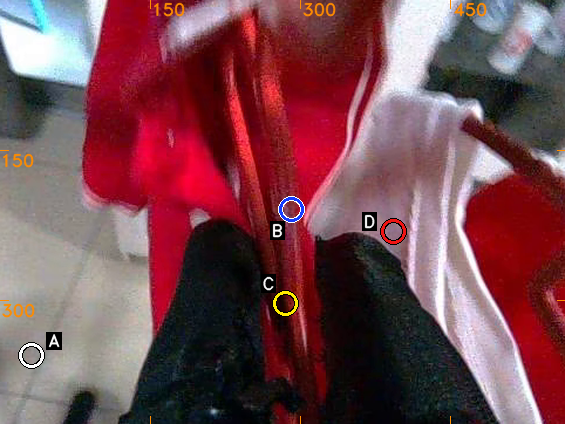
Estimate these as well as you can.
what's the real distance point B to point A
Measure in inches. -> 36.4 in
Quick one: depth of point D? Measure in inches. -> 8.7 in
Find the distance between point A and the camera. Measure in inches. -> 33.1 in
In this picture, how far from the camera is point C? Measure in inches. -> 3.2 in
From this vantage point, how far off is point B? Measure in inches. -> 3.4 in
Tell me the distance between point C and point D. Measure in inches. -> 5.8 in
